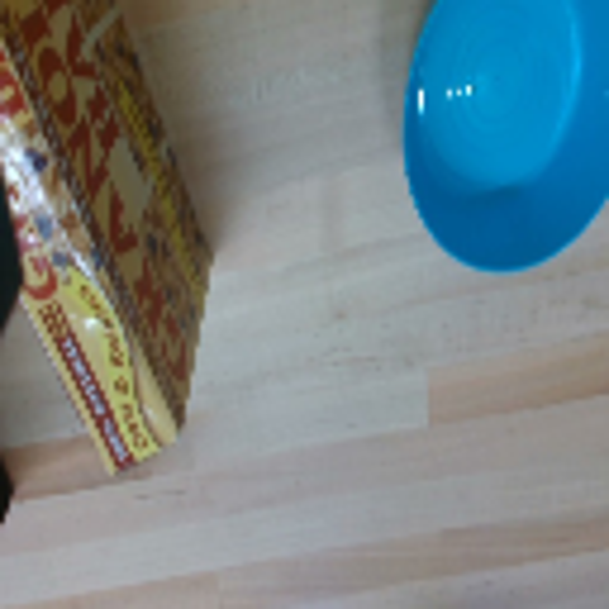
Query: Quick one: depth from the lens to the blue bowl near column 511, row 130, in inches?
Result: 12.0
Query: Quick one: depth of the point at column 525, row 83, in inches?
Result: 11.7
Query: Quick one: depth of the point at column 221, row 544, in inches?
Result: 16.0
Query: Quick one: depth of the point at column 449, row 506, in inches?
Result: 15.7
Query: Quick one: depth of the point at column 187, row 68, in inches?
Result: 11.4
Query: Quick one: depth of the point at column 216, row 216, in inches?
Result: 12.5
